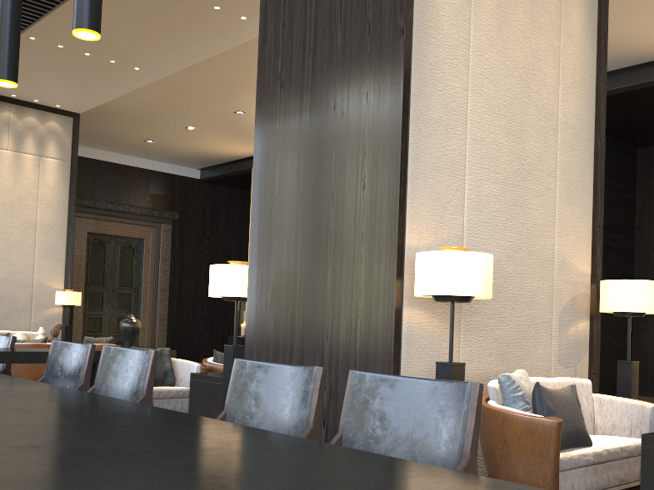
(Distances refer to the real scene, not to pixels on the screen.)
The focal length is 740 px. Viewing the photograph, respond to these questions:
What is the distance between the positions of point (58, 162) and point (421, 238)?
30.4 ft

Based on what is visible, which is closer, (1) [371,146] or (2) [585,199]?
(1) [371,146]

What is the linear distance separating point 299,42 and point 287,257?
50.6 inches

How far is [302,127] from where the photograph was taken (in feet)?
14.4

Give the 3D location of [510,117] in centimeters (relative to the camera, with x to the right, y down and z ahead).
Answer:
(110, -76, 448)

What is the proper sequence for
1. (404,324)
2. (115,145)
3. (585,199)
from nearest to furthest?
1. (404,324)
2. (585,199)
3. (115,145)

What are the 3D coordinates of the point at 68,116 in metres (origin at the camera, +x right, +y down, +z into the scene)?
(-4.09, -2.03, 11.93)

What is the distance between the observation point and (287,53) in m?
4.56

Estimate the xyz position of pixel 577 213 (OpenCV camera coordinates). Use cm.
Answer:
(169, -21, 498)

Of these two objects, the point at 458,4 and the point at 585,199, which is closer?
the point at 458,4

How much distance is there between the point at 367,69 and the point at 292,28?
777 millimetres

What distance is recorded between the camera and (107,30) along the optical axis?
28.1ft

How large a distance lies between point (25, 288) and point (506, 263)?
29.3 ft

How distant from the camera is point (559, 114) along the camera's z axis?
4877 millimetres

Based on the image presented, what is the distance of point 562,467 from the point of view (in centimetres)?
357

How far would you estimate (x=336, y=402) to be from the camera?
3.93 metres

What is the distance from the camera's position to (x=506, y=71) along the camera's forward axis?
4.47 meters

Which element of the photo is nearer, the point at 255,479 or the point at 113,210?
the point at 255,479

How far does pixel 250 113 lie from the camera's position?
1234 cm

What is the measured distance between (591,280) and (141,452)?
14.2 ft

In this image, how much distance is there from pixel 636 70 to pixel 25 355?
8.43 metres

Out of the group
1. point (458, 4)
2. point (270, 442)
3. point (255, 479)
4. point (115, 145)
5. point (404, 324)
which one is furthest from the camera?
point (115, 145)

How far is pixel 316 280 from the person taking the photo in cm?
415
